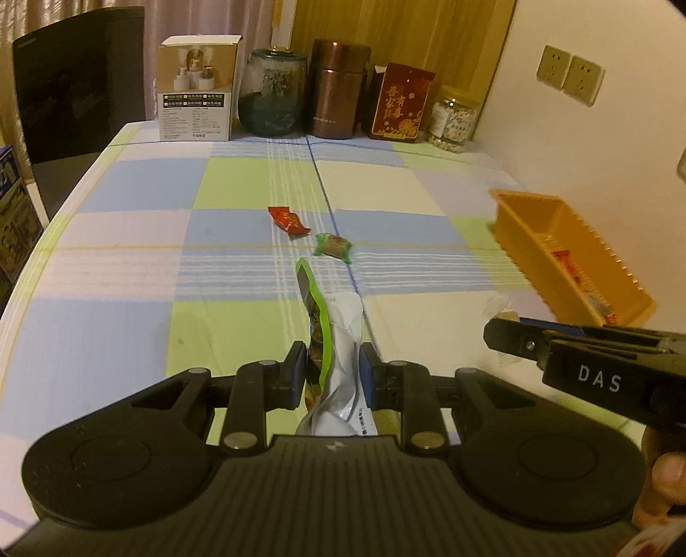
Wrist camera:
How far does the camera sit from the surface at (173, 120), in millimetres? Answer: 466
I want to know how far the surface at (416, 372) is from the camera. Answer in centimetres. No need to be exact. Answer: 10
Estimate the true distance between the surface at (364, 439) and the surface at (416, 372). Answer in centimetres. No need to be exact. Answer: 4
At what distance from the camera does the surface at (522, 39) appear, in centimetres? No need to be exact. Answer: 51
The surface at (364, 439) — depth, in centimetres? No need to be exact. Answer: 6
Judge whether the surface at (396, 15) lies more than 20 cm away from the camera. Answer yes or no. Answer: Yes.
